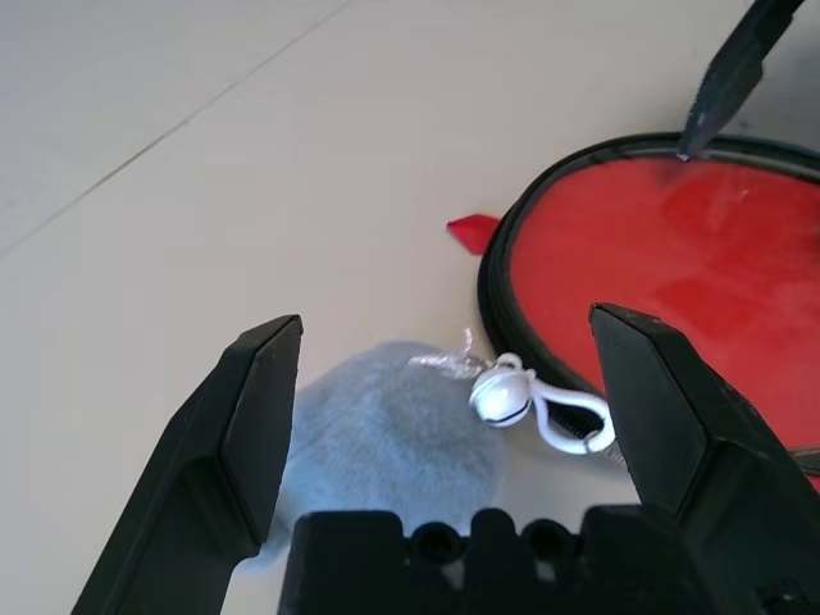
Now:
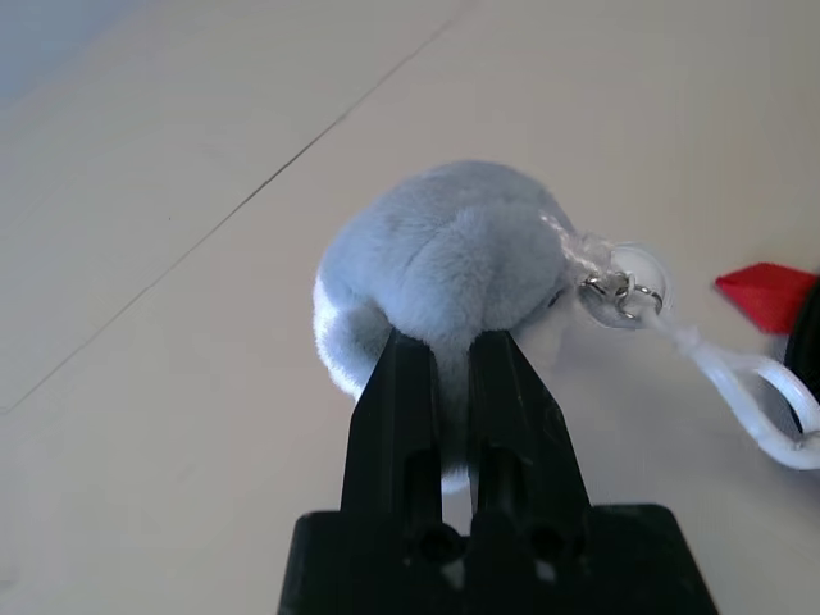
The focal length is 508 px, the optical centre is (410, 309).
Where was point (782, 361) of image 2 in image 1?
[480, 270]
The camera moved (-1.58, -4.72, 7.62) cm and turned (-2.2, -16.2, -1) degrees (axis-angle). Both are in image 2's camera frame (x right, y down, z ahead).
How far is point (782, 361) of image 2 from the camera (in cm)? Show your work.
Match in image 1: (480, 270)
Lens distortion: small
With the camera's turn undone = (480, 270) rotated by (2.2, 16.2, 1) degrees = (638, 249)
Parallax in x = 638 - 782 = -144 px
Pixels from centre = 638 - 410 = 228 px
Depth = (focal length × move right - pixels from centre × move ahead) / parallax = (508 × (-1.58) - 228 × 7.62) / (-144) = (-802.64 - 1737.36) / (-144) = -2540 / (-144) = 17.6 cm
